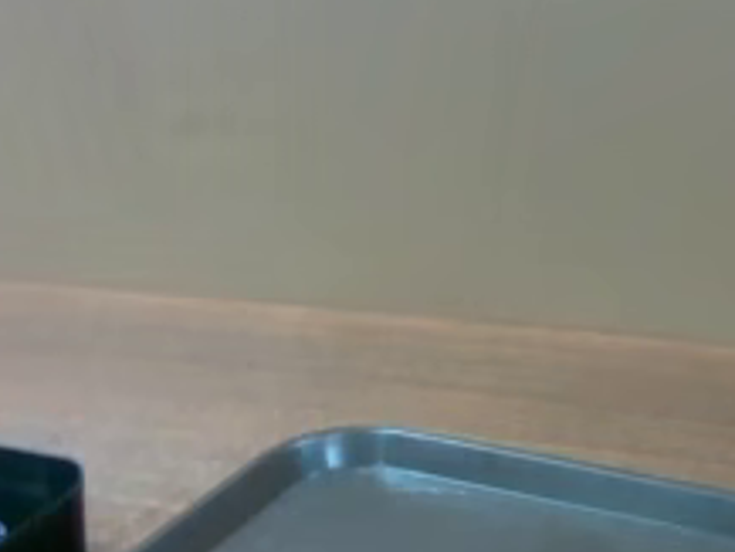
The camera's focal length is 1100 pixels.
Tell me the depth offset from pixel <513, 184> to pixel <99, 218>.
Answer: 14.0 cm
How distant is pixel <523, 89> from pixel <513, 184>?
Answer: 5.5 cm
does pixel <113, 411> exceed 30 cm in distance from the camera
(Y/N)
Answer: Y
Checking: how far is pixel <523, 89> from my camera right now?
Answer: 60.7 cm
